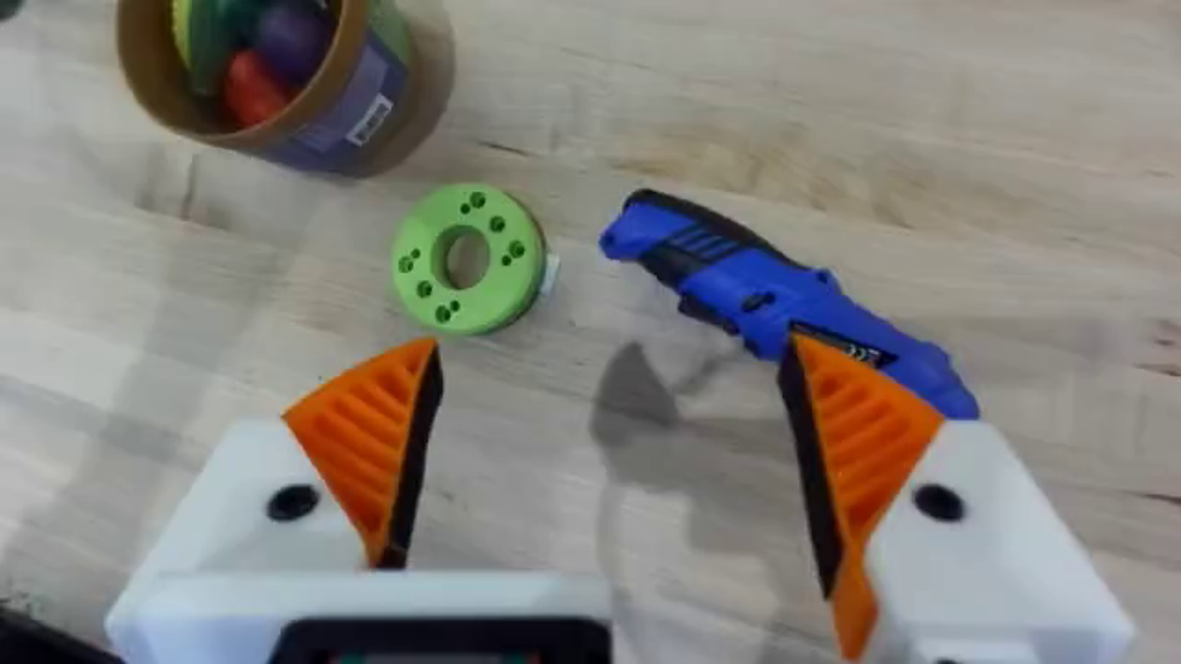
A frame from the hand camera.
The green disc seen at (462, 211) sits 397 millimeters from the camera.
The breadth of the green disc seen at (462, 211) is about 92 millimeters.
